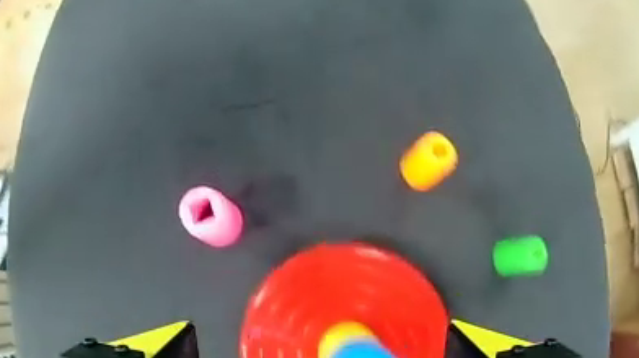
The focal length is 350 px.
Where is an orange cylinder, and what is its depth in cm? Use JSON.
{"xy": [429, 160], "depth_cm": 25.3}
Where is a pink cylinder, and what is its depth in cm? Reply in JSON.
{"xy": [209, 213], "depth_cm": 24.2}
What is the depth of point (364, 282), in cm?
25.6
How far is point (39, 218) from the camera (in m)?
0.270
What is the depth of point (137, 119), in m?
0.296
